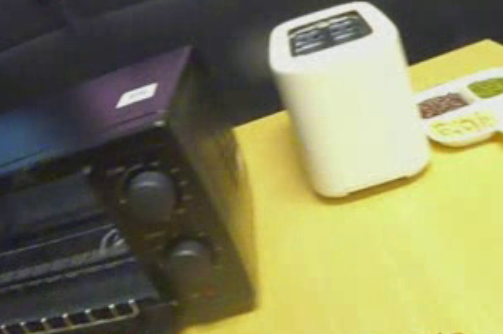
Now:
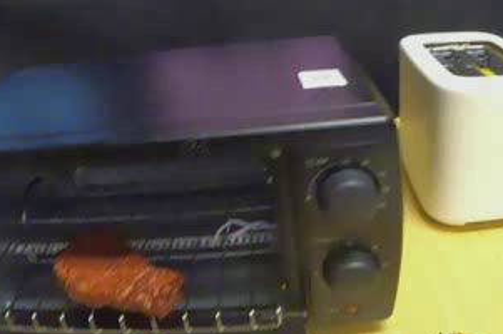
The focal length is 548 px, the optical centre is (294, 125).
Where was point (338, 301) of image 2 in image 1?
[193, 287]
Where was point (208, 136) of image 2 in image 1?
[34, 168]
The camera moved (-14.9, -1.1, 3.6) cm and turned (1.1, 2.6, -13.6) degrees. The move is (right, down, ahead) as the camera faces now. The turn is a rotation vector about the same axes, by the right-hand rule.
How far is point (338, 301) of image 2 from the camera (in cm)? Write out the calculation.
In image 1: (193, 287)
Lens distortion: too large to triangulate
Depth by eye ≈ 34.8 cm
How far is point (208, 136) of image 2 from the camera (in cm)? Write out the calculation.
In image 1: (34, 168)
Lens distortion: too large to triangulate
Depth by eye ≈ 29.8 cm
